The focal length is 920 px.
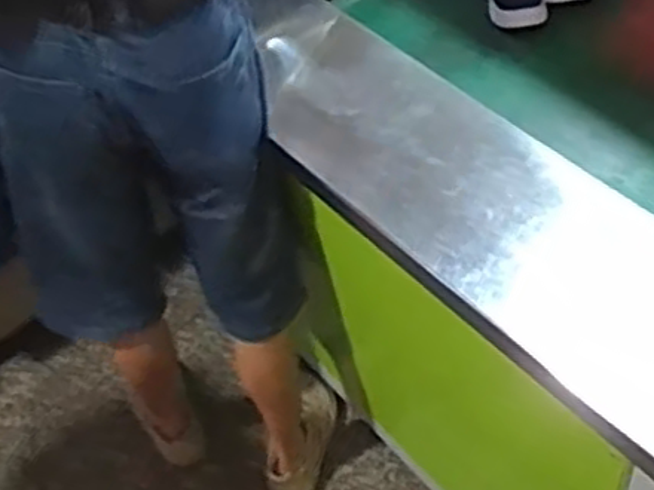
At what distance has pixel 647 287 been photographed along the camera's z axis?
0.965 metres

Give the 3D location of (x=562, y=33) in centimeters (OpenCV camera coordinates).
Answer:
(35.3, -31.4, 134.3)

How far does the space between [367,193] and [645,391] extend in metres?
0.435

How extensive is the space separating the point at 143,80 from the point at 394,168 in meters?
0.305

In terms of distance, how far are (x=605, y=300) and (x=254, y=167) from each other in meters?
0.476

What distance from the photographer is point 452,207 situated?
101.5 cm

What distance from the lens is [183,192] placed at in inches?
46.22

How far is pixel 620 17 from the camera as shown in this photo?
1.356 m

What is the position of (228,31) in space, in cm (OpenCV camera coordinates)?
(-10.7, -24.1, 107.3)

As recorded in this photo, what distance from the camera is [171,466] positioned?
1648mm

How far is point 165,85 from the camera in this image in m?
1.065

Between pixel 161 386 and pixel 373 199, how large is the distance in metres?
0.666

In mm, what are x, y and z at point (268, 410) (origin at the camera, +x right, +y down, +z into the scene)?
(-91, 272, 1509)

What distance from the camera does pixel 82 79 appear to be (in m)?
1.026

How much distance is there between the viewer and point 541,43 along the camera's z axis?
1.332m

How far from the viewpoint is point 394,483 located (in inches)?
63.30
